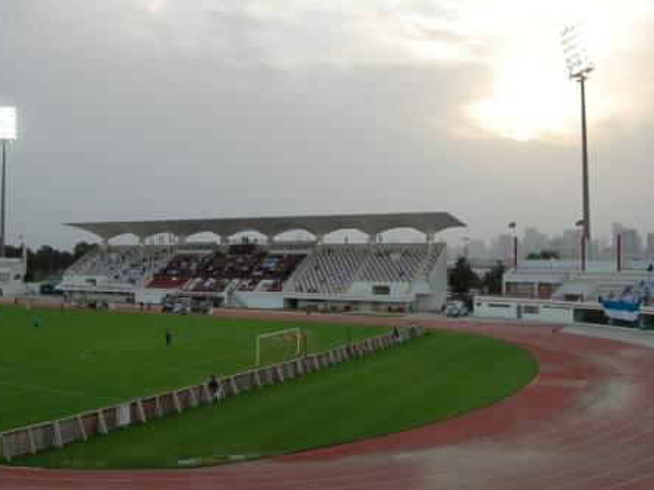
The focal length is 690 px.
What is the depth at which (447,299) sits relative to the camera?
70.9 meters

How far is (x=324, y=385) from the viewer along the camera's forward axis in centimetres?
2658

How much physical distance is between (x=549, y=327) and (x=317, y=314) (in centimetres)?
1989

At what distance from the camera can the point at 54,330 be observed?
145 feet

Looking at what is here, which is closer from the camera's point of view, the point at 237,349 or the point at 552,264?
the point at 237,349

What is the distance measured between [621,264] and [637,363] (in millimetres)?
28110

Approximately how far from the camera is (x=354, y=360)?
108 ft

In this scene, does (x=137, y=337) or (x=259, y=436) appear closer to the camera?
(x=259, y=436)

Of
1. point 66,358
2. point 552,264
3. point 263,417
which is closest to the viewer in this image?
point 263,417

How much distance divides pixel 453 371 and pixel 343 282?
36391 mm

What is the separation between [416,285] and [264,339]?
25082mm

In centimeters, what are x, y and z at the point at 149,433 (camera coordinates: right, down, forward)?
(-497, 530, 1921)

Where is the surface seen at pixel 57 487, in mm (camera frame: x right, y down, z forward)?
(-5835, 5267, 14795)

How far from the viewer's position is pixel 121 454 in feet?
56.7

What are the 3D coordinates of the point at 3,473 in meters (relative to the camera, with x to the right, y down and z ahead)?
(-7.41, 5.24, 15.60)

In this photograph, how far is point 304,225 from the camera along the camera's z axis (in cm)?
7262

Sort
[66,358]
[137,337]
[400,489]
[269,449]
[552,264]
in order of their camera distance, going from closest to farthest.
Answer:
[400,489], [269,449], [66,358], [137,337], [552,264]

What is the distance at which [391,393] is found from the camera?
25.4m

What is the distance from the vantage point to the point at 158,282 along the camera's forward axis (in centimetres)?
7587

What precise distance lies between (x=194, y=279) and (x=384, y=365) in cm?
4562

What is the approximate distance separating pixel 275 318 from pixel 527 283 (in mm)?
23010

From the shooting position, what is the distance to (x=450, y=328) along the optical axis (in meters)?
47.9

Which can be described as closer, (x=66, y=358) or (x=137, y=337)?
(x=66, y=358)
